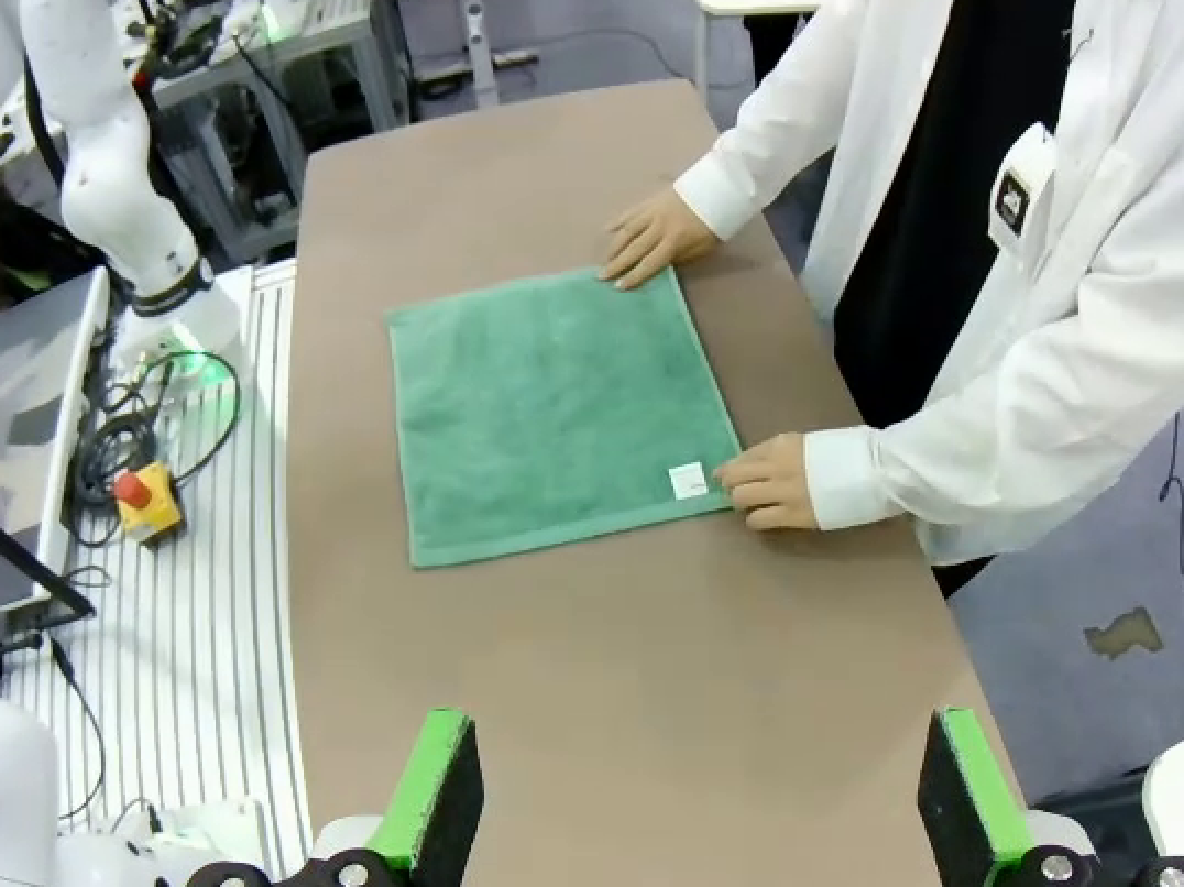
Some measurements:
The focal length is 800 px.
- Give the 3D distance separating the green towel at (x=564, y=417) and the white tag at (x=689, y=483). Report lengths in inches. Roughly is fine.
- 6 inches
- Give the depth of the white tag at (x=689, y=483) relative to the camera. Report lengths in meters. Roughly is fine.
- 0.77 meters
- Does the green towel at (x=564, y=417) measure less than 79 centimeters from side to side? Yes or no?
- yes
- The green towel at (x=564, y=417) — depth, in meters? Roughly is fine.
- 0.80 meters
